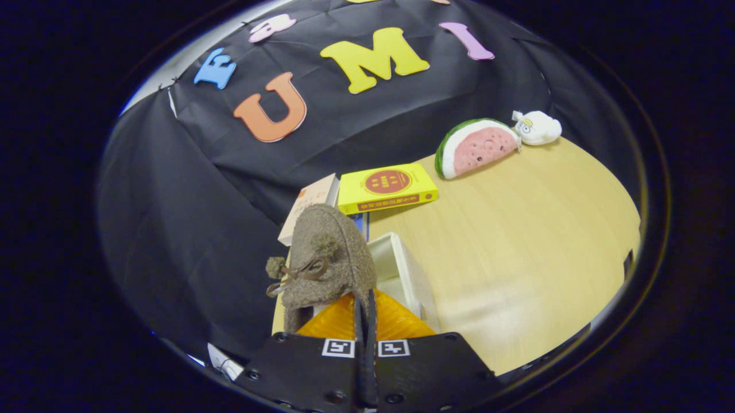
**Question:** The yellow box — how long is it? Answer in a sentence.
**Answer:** The true length of the yellow box, not its pixel size, is 26.5 cm.

